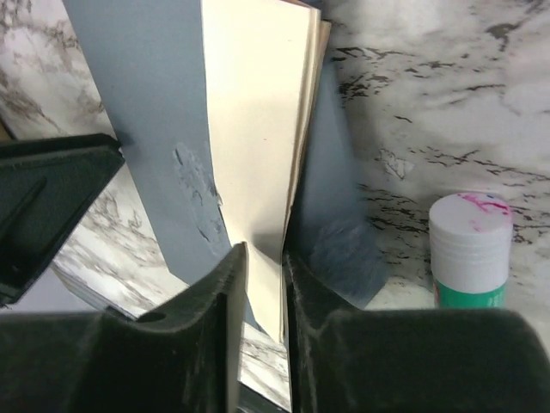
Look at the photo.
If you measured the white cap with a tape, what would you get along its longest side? Approx. 3 cm
